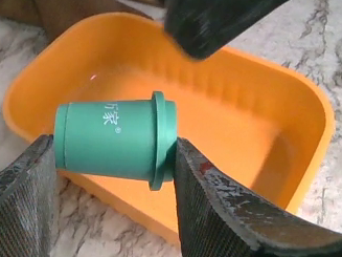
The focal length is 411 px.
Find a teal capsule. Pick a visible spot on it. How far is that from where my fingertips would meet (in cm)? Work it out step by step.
Where the fingertips would meet: at (104, 146), depth ≈ 15.0 cm
Teal capsule: at (113, 141), depth ≈ 14.0 cm
Forward = object depth − fingertip depth = 14.0 − 15.0 = -1.0 cm
Right of the fingertips ≈ 0.3 cm
Down from the fingertips ≈ -0.3 cm
Total distance = √(forward² + right² + down²) = √((-1.0)² + 0.3² + (-0.3)²) = 1.1 cm
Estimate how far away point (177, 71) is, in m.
0.401
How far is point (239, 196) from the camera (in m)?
0.092
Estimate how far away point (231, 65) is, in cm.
35.5
